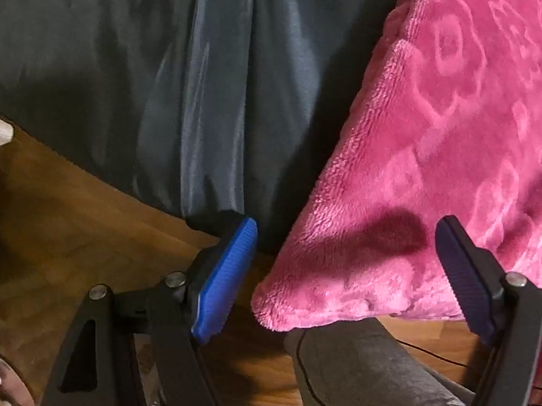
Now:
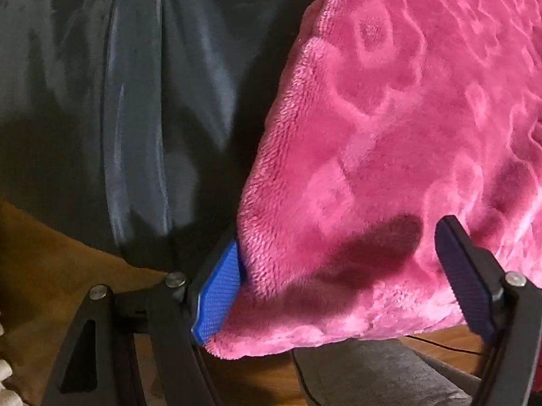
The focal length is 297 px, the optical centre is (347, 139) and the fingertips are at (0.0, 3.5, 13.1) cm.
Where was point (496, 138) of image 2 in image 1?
[531, 152]
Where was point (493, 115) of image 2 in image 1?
[531, 132]
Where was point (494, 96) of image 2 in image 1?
[534, 116]
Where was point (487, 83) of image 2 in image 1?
[529, 103]
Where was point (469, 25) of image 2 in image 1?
[518, 49]
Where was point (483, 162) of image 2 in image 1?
[521, 171]
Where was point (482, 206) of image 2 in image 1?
[516, 210]
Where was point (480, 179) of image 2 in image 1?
[517, 185]
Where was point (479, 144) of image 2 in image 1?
[519, 155]
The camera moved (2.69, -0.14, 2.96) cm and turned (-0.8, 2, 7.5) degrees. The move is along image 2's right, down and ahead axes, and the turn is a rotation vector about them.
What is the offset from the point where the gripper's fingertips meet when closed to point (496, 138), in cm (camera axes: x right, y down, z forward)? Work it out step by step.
Match in image 1: (531, 152)
Lens distortion: too large to triangulate
Depth ≈ 14.5 cm
Right of the camera ≈ 8.0 cm
Down from the camera ≈ -0.1 cm
From the fingertips = (right, down, depth) − fingertips = (8.0, -0.1, 14.5) − (0.0, 3.5, 13.1) = (8.0, -3.6, 1.4) cm
Between the fingers? no
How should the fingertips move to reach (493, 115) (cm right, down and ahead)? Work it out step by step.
Match in image 1: (531, 132)
Lens distortion: too large to triangulate
Depth ≈ 14.6 cm
Right of the camera ≈ 7.9 cm
Down from the camera ≈ -1.3 cm
From the fingertips = (right, down, depth) − fingertips = (7.9, -1.3, 14.6) − (0.0, 3.5, 13.1) = (7.9, -4.8, 1.5) cm
Between the fingers? no
